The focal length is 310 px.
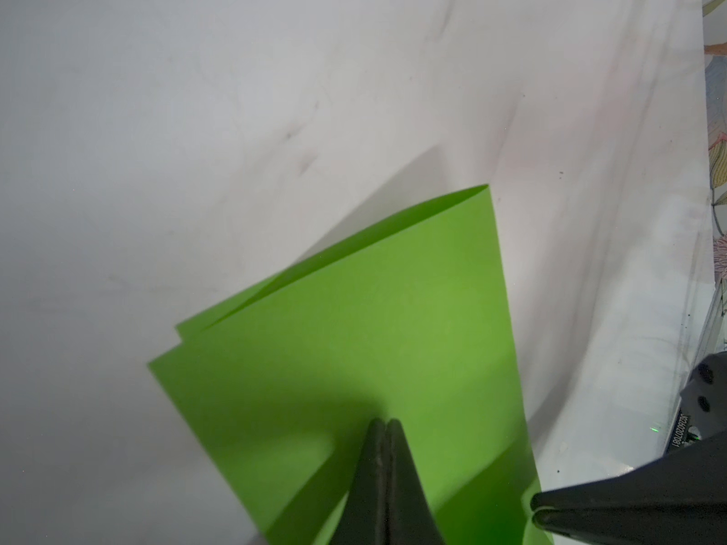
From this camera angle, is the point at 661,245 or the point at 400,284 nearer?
the point at 400,284

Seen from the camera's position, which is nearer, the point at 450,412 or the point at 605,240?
the point at 450,412

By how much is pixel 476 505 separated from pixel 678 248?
1.132ft

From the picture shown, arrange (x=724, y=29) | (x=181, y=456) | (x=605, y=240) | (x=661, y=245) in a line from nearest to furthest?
(x=181, y=456), (x=605, y=240), (x=661, y=245), (x=724, y=29)

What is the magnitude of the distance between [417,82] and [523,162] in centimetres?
6.7

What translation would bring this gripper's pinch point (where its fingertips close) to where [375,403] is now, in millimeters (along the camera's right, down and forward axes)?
(-2, -10, 2)

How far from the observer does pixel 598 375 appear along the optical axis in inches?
7.65

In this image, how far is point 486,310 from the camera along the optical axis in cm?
12.0

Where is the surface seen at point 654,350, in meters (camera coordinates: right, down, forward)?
(0.269, 0.067, 0.263)

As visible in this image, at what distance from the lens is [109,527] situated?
0.217 feet

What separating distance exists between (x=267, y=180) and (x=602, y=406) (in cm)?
25.2

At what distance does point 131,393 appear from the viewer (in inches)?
2.59

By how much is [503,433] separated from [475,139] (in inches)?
4.71

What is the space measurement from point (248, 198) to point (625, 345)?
27.9 centimetres

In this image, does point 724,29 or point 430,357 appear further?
point 724,29

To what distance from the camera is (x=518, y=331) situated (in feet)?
0.457

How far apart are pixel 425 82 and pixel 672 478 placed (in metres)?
0.157

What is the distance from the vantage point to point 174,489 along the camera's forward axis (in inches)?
2.82

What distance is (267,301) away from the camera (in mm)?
77

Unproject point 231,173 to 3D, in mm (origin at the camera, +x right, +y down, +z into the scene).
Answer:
(-29, -21, 71)

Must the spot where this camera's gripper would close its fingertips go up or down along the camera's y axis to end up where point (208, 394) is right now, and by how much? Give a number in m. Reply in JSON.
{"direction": "up", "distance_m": 0.023}

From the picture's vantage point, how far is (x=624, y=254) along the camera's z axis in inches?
8.32

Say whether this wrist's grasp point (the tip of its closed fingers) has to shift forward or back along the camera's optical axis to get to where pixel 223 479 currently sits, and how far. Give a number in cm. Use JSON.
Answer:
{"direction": "back", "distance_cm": 1.8}

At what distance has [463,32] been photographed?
4.25 inches

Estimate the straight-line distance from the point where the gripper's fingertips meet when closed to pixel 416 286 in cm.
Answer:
4.6

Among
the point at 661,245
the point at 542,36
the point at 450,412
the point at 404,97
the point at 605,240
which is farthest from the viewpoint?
the point at 661,245

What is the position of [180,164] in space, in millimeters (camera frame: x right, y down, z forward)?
(-38, -21, 66)
